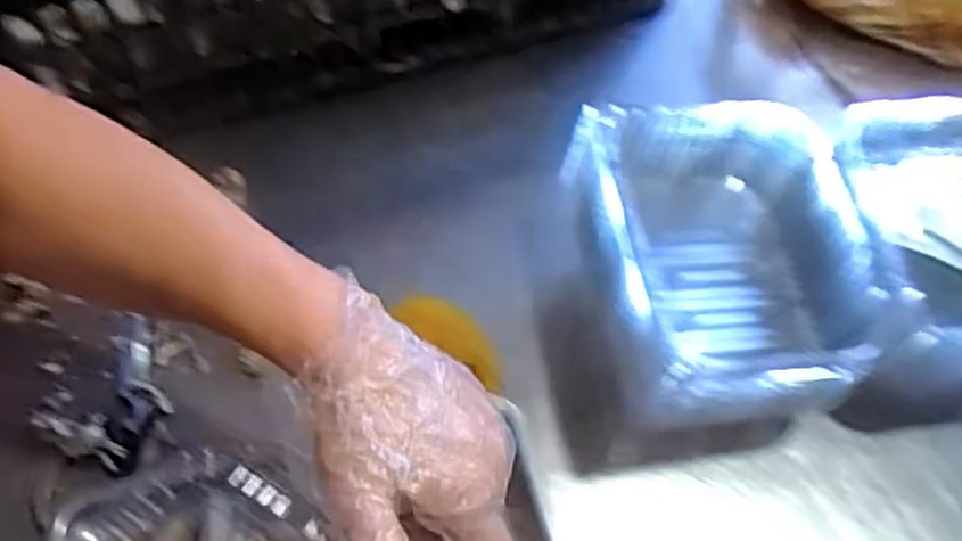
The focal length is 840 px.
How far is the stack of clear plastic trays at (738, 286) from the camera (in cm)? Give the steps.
Edge pixels: (586, 279), (904, 279)
Real size ≈ 20.8 cm
Size in pixels = 904 − 586 = 318 px
Distance = focal length × real size / size in pixels = 840 × 20.8 / 318 = 54.9 cm
